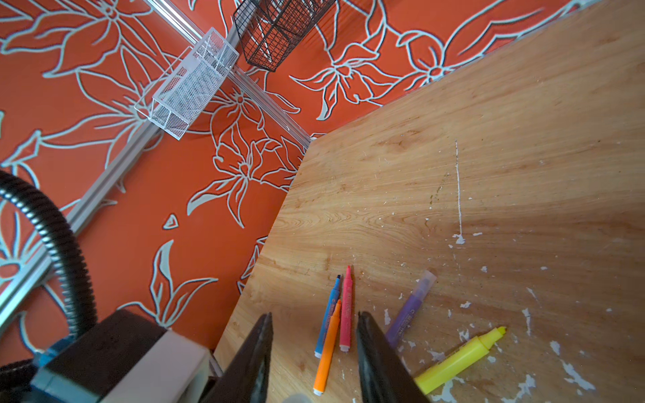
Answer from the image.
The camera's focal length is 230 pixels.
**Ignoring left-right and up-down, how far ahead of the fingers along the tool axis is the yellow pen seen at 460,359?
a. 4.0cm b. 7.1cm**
b.

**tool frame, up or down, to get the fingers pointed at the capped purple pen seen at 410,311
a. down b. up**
a.

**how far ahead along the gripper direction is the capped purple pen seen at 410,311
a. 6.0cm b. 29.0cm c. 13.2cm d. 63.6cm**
c.

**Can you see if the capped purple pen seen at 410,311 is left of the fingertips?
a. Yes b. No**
b.

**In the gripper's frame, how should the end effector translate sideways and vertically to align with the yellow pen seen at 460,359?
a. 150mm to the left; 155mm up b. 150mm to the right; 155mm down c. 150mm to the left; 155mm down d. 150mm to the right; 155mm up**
b.

